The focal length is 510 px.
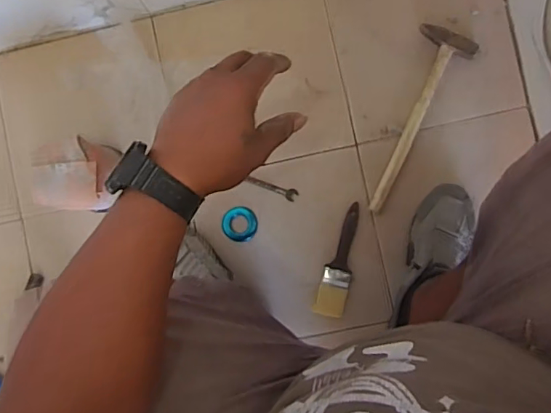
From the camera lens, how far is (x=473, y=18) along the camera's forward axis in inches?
34.06

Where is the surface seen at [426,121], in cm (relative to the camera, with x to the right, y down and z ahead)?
(25.3, -14.2, 86.1)

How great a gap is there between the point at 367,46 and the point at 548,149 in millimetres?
475

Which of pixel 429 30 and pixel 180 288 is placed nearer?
pixel 180 288

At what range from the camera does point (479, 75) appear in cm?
85.1

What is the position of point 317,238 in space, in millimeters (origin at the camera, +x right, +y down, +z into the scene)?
(71, 55, 874)

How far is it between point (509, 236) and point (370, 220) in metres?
0.34

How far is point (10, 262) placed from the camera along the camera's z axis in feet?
3.09

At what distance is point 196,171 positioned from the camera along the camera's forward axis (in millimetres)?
384

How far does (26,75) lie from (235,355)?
0.71m

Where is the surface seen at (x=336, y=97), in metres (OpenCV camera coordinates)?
(0.107, -0.192, 0.903)

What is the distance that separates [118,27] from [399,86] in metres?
0.49

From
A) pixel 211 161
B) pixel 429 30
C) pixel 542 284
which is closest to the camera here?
pixel 211 161

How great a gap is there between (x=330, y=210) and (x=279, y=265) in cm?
13.0

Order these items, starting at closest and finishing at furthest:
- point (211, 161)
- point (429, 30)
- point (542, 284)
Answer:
point (211, 161) → point (542, 284) → point (429, 30)

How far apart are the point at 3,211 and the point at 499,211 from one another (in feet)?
2.68

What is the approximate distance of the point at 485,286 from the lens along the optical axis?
534 mm

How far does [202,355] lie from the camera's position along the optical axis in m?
0.45

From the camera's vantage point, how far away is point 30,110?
0.92 meters

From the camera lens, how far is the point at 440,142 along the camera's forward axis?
86.4 centimetres

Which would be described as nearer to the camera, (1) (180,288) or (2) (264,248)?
(1) (180,288)

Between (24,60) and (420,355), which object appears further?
(24,60)

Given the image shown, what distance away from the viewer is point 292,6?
2.950 ft
